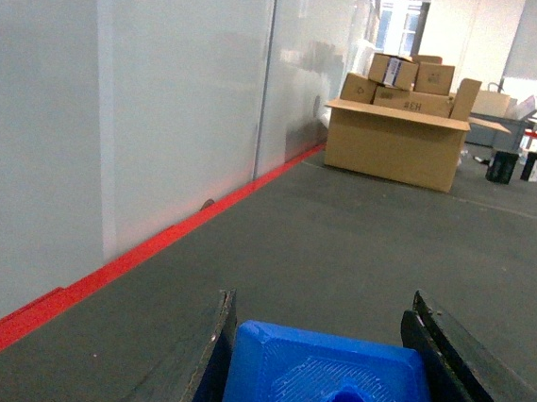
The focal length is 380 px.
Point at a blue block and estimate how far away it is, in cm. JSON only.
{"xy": [293, 378], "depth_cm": 6.9}
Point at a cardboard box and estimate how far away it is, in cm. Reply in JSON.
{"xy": [434, 78], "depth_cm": 129.3}
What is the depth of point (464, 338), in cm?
7.9
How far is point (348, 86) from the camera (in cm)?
137.6
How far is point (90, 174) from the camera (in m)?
0.57
